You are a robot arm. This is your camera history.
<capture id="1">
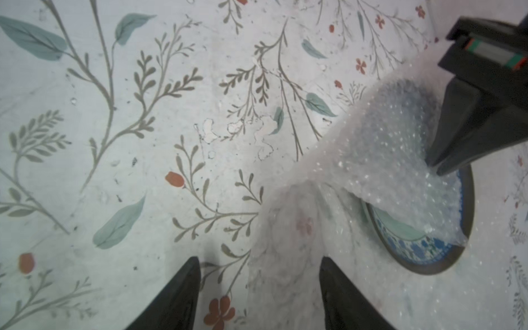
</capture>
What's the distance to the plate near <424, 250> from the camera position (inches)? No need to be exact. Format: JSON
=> {"estimate_in": 7}
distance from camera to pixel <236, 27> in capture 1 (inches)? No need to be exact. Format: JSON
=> {"estimate_in": 5}
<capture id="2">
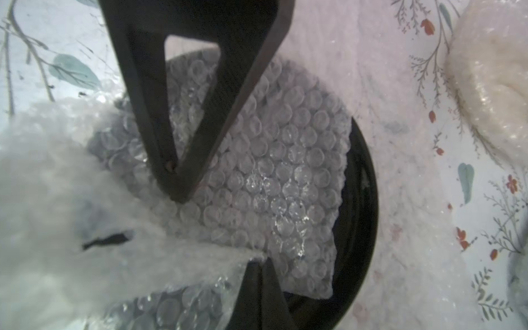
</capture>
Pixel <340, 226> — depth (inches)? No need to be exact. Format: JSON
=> {"estimate_in": 5}
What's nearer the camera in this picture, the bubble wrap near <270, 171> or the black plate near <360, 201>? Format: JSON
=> {"estimate": "bubble wrap"}
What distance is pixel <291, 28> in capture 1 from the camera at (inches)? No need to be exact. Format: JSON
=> {"estimate_in": 6}
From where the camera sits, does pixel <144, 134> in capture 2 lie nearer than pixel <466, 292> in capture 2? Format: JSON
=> {"estimate": true}
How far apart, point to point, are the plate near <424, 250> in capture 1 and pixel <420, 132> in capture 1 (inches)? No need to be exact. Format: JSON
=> {"estimate_in": 4}
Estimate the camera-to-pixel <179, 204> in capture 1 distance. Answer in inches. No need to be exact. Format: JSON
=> {"estimate_in": 4}
